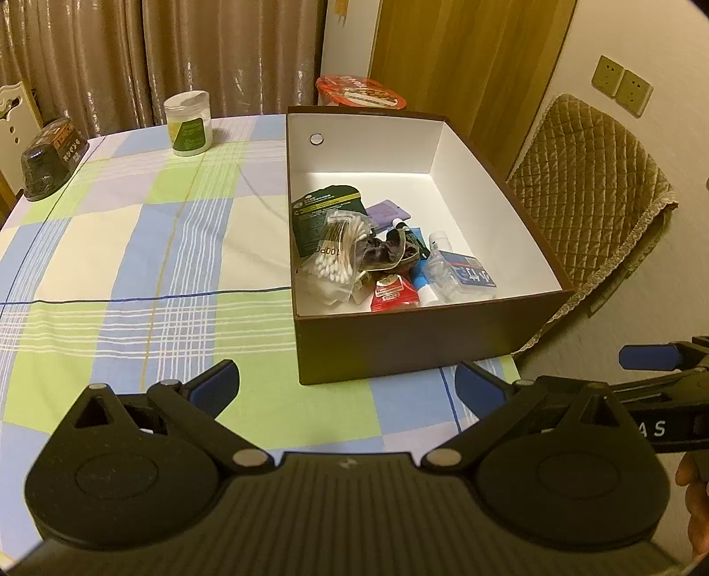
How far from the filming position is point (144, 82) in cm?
108.8

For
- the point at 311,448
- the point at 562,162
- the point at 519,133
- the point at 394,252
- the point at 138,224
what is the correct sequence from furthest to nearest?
the point at 519,133
the point at 562,162
the point at 138,224
the point at 394,252
the point at 311,448

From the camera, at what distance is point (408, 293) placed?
33.6 centimetres

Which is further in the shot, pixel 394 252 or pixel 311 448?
pixel 394 252

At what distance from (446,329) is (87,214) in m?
0.54

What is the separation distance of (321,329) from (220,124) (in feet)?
1.87

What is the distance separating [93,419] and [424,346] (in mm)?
240

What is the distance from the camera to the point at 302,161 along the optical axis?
0.48 metres

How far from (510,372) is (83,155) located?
84.7cm

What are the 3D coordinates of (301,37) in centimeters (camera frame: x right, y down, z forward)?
(-19.9, -105.2, 112.5)

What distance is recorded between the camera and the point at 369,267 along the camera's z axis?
0.33 meters

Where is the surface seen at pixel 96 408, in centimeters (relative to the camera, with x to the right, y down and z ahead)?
(-7.4, 3.7, 7.1)

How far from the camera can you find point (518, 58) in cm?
60.4

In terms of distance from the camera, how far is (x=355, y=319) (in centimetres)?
21.1

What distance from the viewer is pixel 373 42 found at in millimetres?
568

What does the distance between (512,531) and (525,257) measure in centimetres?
33.0

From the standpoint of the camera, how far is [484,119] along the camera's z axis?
0.75 meters

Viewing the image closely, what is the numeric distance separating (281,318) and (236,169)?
29.2cm

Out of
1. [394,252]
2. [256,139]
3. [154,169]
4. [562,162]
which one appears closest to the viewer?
[394,252]

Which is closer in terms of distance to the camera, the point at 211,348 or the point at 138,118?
the point at 211,348

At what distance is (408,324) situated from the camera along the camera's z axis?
0.23m

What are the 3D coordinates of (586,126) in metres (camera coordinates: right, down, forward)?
(0.537, -0.351, 0.535)
